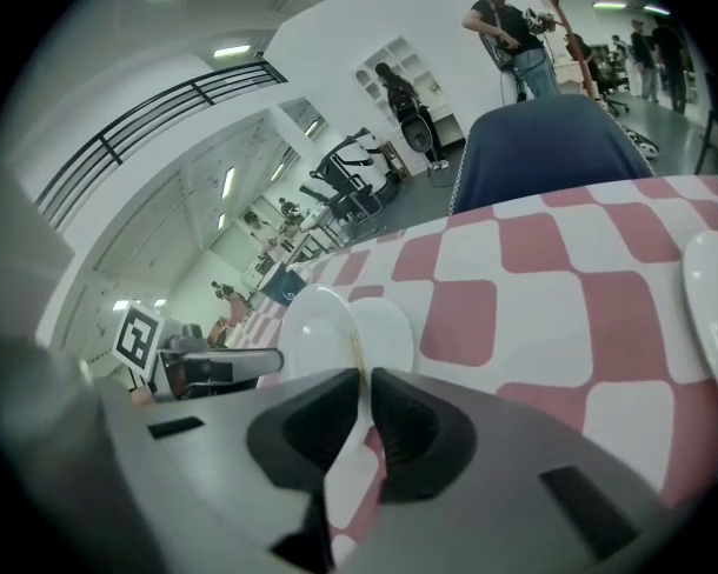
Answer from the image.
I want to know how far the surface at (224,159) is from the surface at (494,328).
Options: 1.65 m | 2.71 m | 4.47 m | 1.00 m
4.47 m
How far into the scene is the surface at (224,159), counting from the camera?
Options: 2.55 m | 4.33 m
2.55 m
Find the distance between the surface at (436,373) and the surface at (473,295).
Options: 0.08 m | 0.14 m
0.08 m
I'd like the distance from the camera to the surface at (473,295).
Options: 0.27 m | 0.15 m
0.15 m
